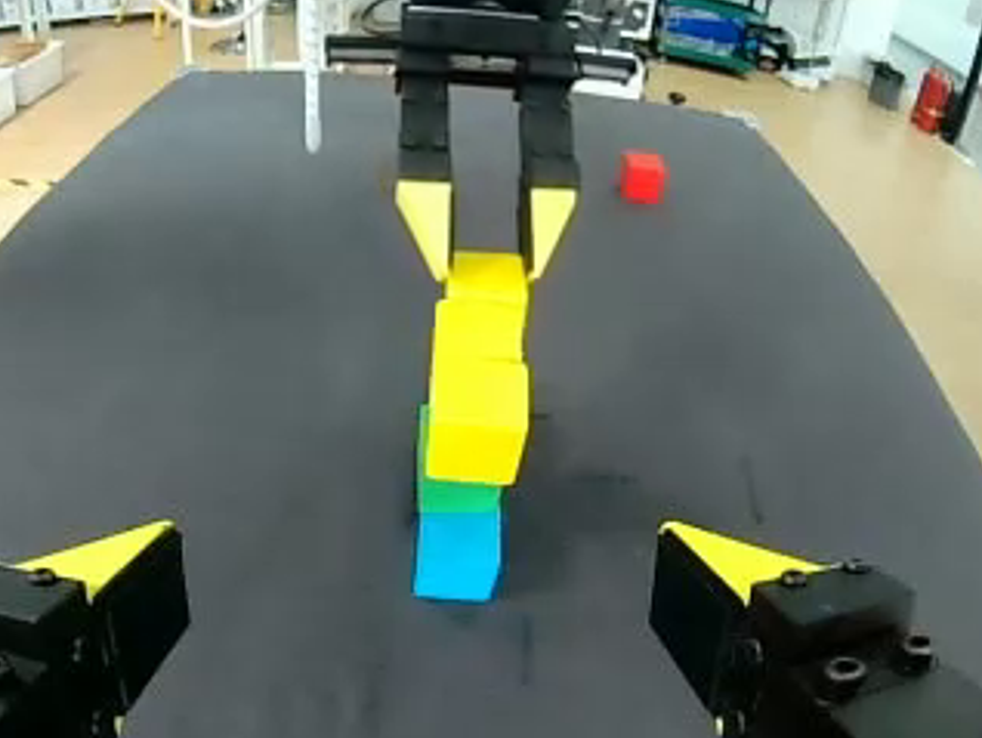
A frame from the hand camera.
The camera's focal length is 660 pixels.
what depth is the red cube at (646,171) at 493 mm
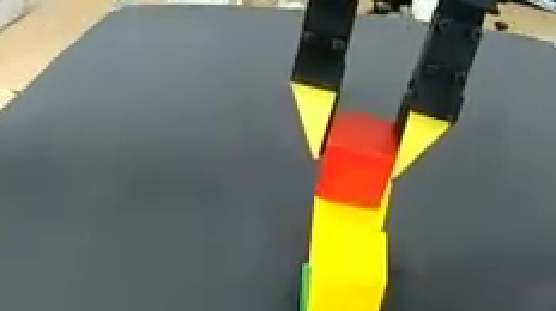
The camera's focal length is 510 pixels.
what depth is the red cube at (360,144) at 218 mm
